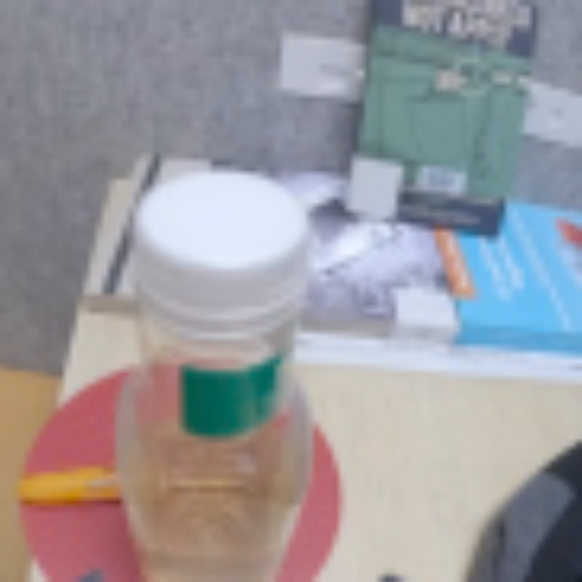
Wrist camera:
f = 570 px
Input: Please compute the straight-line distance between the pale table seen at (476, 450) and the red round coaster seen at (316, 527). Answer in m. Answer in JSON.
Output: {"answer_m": 0.116}
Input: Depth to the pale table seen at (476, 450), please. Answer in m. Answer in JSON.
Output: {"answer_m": 0.325}
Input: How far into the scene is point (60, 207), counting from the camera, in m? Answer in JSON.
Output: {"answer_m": 0.527}
